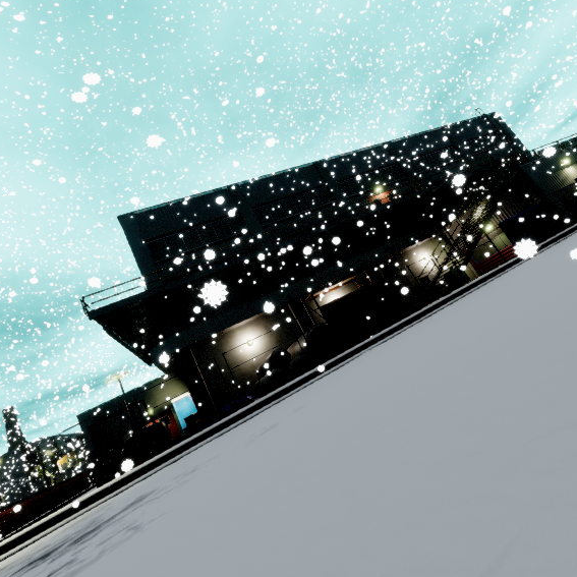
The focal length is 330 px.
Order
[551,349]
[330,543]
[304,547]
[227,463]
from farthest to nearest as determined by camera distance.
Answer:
[227,463]
[551,349]
[304,547]
[330,543]

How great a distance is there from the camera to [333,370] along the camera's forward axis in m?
9.85

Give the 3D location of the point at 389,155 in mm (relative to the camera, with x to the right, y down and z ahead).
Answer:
(9594, -12715, 30297)

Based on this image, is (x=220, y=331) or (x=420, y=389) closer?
(x=420, y=389)

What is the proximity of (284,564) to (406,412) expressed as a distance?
1197 mm

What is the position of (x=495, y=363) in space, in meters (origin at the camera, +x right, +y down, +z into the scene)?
(1.31, 0.47, 2.05)

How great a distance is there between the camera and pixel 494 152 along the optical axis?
33766mm

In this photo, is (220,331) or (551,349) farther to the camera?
(220,331)

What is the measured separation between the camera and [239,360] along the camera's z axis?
68.8 ft

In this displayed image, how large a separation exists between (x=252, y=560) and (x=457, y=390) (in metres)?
1.39

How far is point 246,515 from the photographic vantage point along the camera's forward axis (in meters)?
1.81

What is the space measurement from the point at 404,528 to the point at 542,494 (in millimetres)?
379

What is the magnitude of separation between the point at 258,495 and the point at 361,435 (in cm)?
74

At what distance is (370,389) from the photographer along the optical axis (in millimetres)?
3470

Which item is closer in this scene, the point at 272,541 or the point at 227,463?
the point at 272,541

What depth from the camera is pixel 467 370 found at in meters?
2.20

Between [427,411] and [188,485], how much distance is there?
3.05 m

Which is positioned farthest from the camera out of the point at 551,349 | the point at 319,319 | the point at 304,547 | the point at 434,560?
the point at 319,319

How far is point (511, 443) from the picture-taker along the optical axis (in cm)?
110

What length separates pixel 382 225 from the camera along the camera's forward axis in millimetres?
27165

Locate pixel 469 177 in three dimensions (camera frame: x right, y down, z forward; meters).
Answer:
(15.37, -9.45, 26.96)

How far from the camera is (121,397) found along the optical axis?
26033 millimetres

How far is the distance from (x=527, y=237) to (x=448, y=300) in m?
11.0
